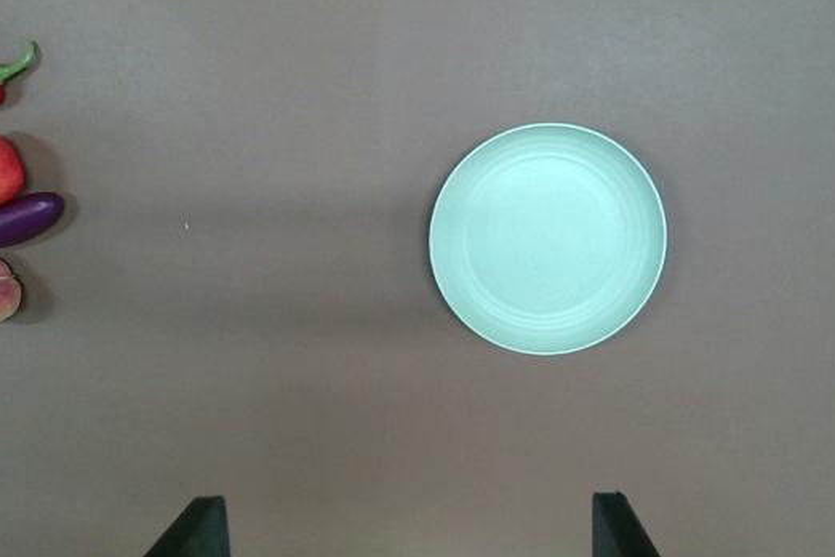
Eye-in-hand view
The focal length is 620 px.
**Would a small pan to the right move the green plate at (549, 236) closer to the edge of the picture?**
no

**Scanning the photo from its left edge to its right, does the centre come before or after the green plate at (549, 236)?**
before

